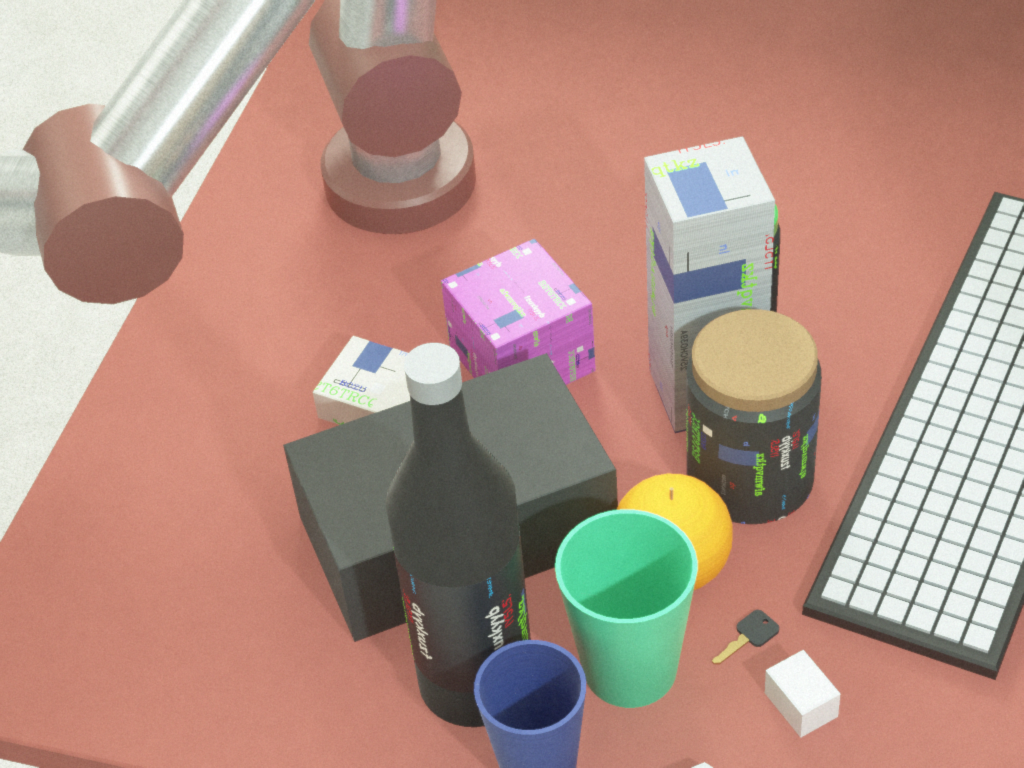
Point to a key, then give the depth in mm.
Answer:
[750, 634], 1275 mm

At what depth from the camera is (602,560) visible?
1.24 metres

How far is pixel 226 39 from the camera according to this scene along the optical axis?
1.31 m

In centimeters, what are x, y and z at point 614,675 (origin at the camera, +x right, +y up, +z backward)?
(6.4, -18.2, -121.3)

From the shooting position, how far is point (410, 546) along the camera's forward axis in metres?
1.12

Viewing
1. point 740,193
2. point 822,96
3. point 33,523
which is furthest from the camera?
point 822,96

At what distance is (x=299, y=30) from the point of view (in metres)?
1.75

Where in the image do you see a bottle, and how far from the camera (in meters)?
(453, 541), 1.105 meters

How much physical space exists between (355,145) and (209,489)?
316 millimetres

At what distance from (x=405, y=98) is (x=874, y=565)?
1.637ft

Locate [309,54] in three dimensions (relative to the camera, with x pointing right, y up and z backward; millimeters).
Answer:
(-180, 292, -1726)

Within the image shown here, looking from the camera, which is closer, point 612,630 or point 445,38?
point 612,630

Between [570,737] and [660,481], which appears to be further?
[660,481]

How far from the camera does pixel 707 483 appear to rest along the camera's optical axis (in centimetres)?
132.1

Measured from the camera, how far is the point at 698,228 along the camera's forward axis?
125.6 cm

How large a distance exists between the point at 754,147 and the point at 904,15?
22.0 cm

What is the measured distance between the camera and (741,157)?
1283 millimetres

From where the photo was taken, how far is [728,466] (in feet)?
4.24

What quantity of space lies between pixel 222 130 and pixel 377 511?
1458mm
